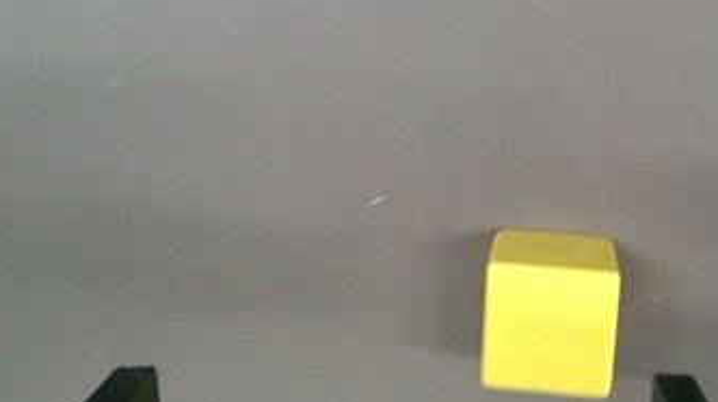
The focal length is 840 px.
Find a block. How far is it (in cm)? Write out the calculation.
Pixel: (552, 314)
Edges: (544, 395), (558, 231)
Apparent span = √((558 - 544)² + (395 - 231)²) = 165 px
Real span ≈ 6.6 cm
Depth = focal length × real span / apparent span = 840 × 6.6 / 165 = 33.6 cm
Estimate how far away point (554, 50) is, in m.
0.349
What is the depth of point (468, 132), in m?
0.358
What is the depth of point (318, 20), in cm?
35.9
